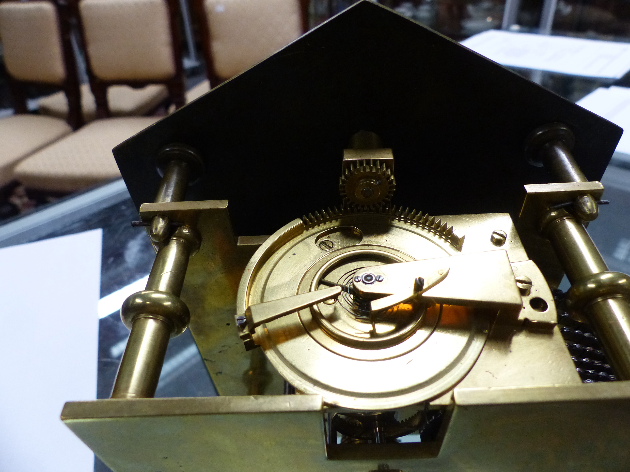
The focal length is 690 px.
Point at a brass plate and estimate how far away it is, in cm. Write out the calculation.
Position in the image: (356, 358)
Opposite edges: (256, 252), (460, 379)
Apparent size = sqrt((460 - 256)**2 + (379 - 252)**2) = 240 px
Physical size ~ 6.4 cm
Depth = focal length * physical size / apparent size = 690 * 6.4 / 240 = 18.4 cm
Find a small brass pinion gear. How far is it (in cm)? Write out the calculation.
Position in the image: (367, 185)
Opposite edges: (339, 189), (395, 181)
Apparent size = sqrt((395 - 339)**2 + (189 - 181)**2) = 57 px
Physical size ~ 1.7 cm
Depth = focal length * physical size / apparent size = 690 * 1.7 / 57 = 20.6 cm
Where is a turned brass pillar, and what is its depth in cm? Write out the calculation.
Position in the image: (161, 286)
Opposite edges: (136, 398), (185, 146)
Apparent size = sqrt((185 - 136)**2 + (398 - 146)**2) = 257 px
Physical size ~ 7.0 cm
Depth = focal length * physical size / apparent size = 690 * 7.0 / 257 = 18.8 cm
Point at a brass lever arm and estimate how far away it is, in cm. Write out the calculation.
Position in the image: (441, 287)
Opposite edges: (353, 282), (514, 280)
Apparent size = sqrt((514 - 353)**2 + (282 - 280)**2) = 161 px
Physical size ~ 4.3 cm
Depth = focal length * physical size / apparent size = 690 * 4.3 / 161 = 18.4 cm
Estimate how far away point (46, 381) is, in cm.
28.0
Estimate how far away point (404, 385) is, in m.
0.17
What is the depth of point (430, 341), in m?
0.18
